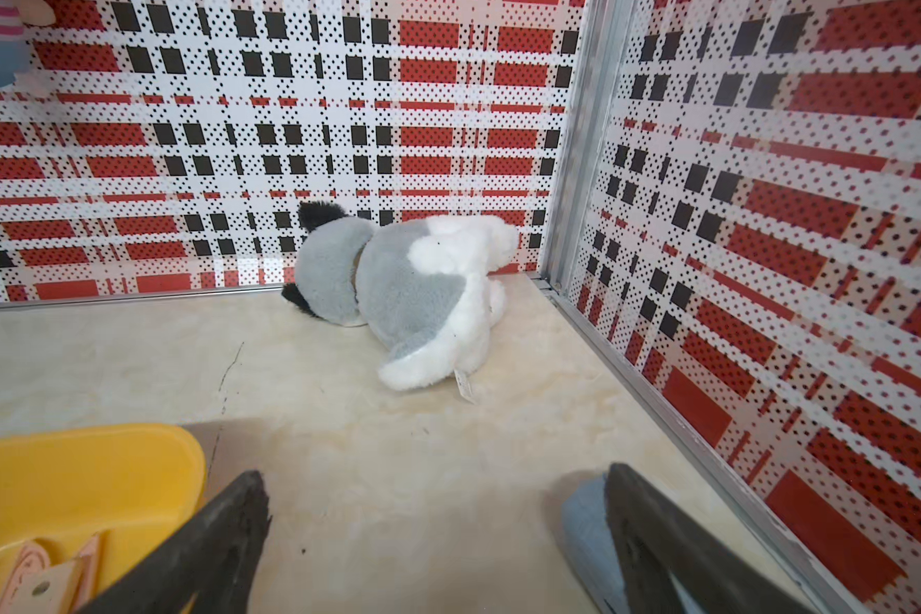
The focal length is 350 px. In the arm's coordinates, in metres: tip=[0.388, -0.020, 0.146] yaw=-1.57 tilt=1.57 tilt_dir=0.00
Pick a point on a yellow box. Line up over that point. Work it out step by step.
Yellow box: pixel (63, 477)
Going straight down, the gripper lands: below the image
Offset right in the image ≈ -0.217 m
Offset up in the image ≈ 0.075 m
Image right, in the arm's axes = (cos(yaw), sin(yaw)) = (cos(-1.57), sin(-1.57)) = (0.001, -1.000)
Image up, in the arm's axes = (-sin(yaw), cos(yaw)) = (1.000, 0.001)
Move = offset right × image right + offset up × image up = -0.217 × (0.001, -1.000) + 0.075 × (1.000, 0.001) = (0.075, 0.217) m
New position = tip + move = (0.388, -0.020) + (0.075, 0.217) = (0.463, 0.197) m
Distance to move = √(0.075² + 0.217²) = 0.230 m
Already lined up (within 0.02 m)? 0.230 ≥ 0.02, so no
